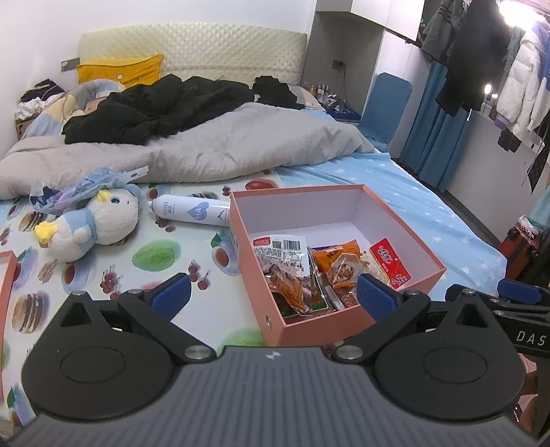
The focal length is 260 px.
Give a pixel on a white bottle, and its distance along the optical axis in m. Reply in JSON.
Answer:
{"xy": [193, 214], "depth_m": 0.552}

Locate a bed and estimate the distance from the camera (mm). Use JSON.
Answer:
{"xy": [395, 178], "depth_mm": 947}

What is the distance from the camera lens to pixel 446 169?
202.1 cm

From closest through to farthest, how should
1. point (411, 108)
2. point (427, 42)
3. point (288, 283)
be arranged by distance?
point (288, 283) < point (427, 42) < point (411, 108)

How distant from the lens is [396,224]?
1.711 ft

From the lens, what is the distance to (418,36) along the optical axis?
1.557 meters

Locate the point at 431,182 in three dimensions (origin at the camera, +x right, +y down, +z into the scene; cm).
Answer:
(153.9, -33.2, 217.2)

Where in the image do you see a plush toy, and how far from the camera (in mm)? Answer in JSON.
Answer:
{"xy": [96, 223], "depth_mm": 425}

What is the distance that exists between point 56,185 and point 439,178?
2719mm

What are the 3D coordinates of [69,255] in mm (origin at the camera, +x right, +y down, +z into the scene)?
(-401, 77, 380)

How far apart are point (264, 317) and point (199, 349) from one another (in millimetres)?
317

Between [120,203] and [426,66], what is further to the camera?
[426,66]

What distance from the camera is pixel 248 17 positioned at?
1558 millimetres

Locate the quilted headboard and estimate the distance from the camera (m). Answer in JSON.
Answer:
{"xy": [193, 51], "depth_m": 1.541}

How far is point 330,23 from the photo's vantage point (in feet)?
5.586

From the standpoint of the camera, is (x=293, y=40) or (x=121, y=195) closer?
(x=121, y=195)

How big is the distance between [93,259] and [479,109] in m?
1.953

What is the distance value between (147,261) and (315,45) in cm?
214.2

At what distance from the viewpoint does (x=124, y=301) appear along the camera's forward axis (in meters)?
0.080

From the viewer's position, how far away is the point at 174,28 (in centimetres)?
138.0

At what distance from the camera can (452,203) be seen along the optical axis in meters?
2.053

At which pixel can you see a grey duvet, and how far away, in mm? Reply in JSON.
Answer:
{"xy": [223, 151], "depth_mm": 750}
